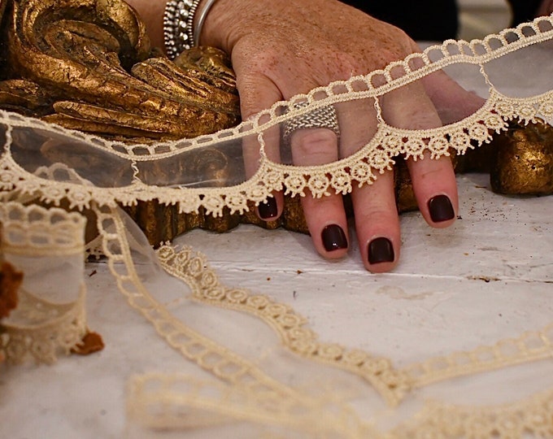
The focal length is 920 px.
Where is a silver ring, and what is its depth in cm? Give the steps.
Location: (311, 121)
Opposite edges: (282, 128), (337, 115)
Span in the image = √((337 − 282)² + (128 − 115)²) = 57 px
Physical span ≈ 2.1 cm
Depth = focal length × physical span / span in the image = 920 × 2.1 / 57 = 33.9 cm
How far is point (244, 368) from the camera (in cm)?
27.4
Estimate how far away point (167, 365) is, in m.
0.28
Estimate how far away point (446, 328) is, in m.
0.30
